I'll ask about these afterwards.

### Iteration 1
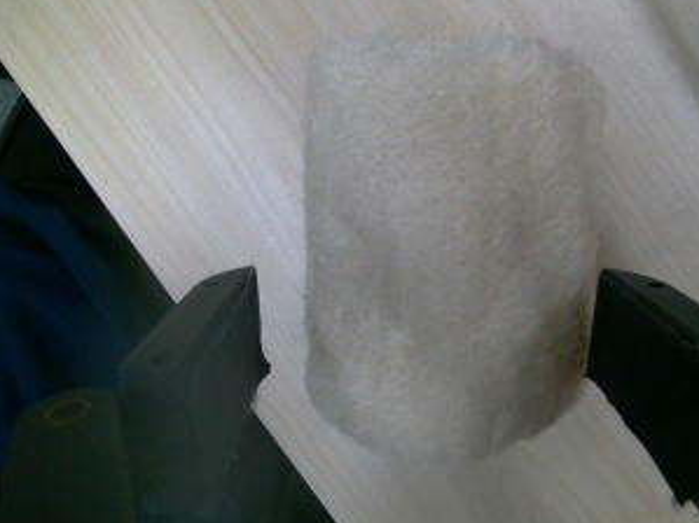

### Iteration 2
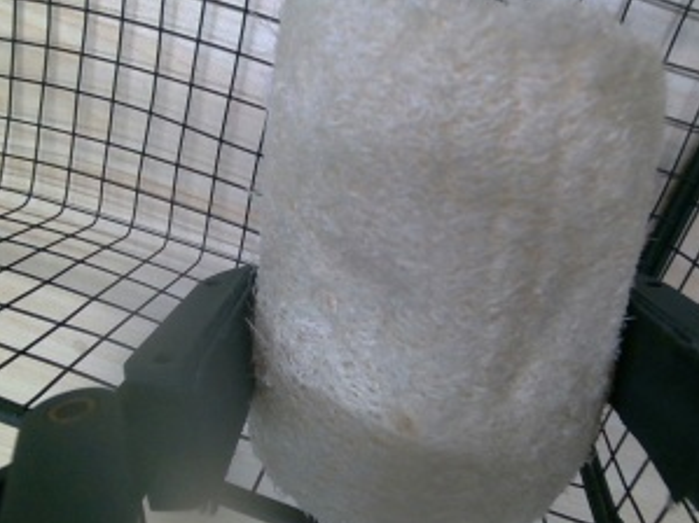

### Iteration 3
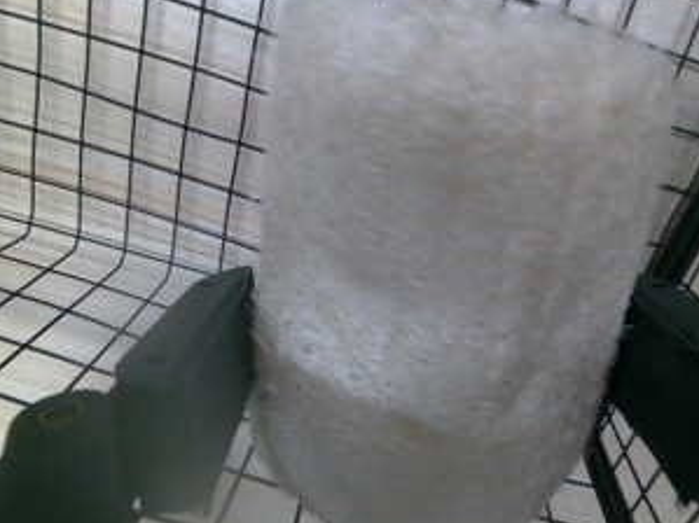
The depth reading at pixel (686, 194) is 111 millimetres.
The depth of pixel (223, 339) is 80 millimetres.
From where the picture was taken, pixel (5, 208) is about 146 millimetres away.
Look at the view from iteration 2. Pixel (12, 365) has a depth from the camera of 217 millimetres.
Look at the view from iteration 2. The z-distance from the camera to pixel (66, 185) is 183 millimetres.
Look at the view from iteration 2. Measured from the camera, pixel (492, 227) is 62 millimetres away.
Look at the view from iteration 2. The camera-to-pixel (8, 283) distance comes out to 204 millimetres.
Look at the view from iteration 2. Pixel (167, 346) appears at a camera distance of 74 millimetres.
